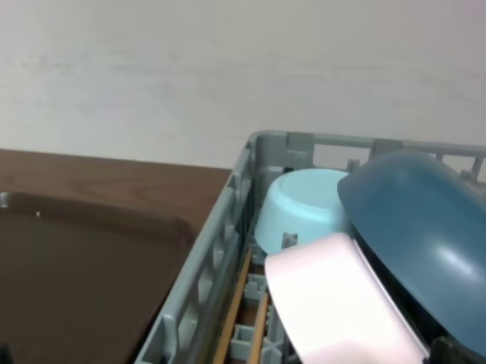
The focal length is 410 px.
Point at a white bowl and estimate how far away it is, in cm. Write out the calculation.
Location: (361, 350)
Endpoints: (303, 363), (393, 303)
Apparent size = √((393 − 303)² + (363 − 303)²) = 108 px
Actual size ≈ 5.0 cm
Distance = focal length × actual size / apparent size = 410 × 5.0 / 108 = 19.0 cm
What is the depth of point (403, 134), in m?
0.551
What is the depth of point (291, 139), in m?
0.472
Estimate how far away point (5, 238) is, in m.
0.458
